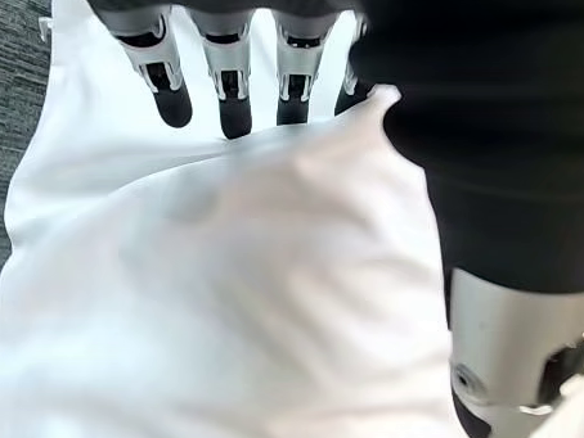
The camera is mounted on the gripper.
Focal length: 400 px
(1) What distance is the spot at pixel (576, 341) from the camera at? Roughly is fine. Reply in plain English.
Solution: Looking through the camera, the spot at pixel (576, 341) is about 7 cm away.
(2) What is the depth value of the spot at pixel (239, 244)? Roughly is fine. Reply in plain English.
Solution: Along the camera's viewing axis, the spot at pixel (239, 244) is 16 cm out.
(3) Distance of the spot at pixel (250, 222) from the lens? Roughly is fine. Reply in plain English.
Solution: The z-distance from the camera to the spot at pixel (250, 222) is 16 cm.
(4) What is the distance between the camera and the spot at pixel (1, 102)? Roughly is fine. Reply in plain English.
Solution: The range from the camera to the spot at pixel (1, 102) is 57 cm.
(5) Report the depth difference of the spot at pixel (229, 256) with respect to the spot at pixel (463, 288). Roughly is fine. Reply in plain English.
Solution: Along the optical axis, the spot at pixel (229, 256) lies beyond the spot at pixel (463, 288) by 9 cm.
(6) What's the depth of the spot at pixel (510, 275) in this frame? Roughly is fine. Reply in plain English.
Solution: In camera coordinates, the spot at pixel (510, 275) has a depth of 6 cm.
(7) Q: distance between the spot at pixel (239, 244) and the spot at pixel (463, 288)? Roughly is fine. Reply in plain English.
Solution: The distance separating the spot at pixel (239, 244) and the spot at pixel (463, 288) is roughly 10 cm.
